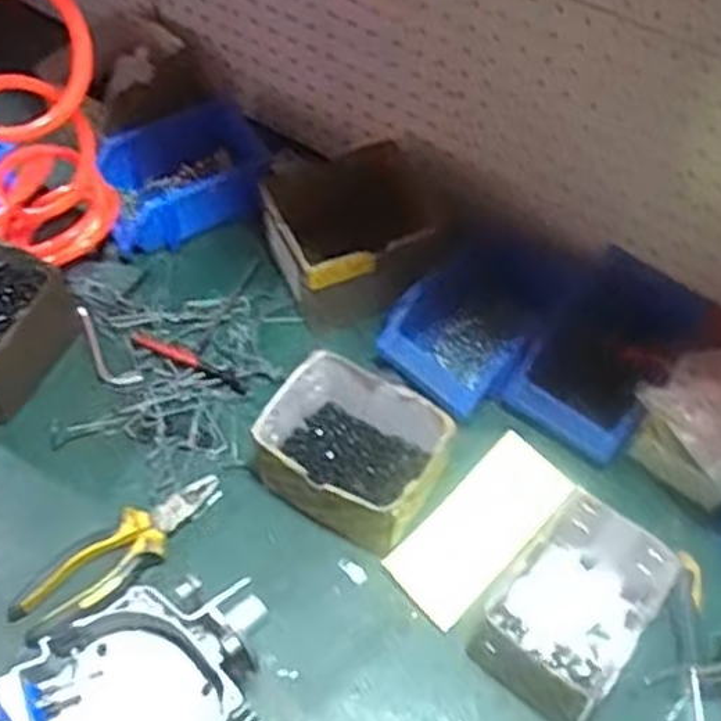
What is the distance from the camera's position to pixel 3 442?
33.38 inches

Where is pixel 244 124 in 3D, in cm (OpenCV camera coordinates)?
(-13.7, -27.9, 105.9)

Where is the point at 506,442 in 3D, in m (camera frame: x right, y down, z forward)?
(0.137, 0.077, 0.839)

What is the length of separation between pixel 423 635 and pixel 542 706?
11.0cm

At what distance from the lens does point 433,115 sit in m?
0.92

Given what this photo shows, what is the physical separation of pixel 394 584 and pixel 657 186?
424 mm

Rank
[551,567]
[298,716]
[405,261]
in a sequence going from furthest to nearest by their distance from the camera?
1. [405,261]
2. [551,567]
3. [298,716]

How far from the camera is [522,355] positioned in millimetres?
831

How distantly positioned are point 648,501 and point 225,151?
0.61 metres

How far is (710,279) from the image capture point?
84.1 centimetres

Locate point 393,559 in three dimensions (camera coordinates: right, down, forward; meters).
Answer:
(0.028, 0.173, 0.778)

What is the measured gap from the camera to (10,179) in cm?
88.9

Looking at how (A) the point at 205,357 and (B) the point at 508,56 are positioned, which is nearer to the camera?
(B) the point at 508,56

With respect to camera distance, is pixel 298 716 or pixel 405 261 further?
pixel 405 261

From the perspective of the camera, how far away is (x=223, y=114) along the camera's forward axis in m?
1.04

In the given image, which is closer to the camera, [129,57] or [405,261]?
[405,261]

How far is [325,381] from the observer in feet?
2.73

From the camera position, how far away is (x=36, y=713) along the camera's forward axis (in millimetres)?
542

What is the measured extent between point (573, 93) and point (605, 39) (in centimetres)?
5.3

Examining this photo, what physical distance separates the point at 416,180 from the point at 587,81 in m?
0.23

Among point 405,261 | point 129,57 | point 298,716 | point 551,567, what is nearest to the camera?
point 298,716

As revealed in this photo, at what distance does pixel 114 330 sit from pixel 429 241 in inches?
13.13

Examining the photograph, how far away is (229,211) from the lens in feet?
3.19
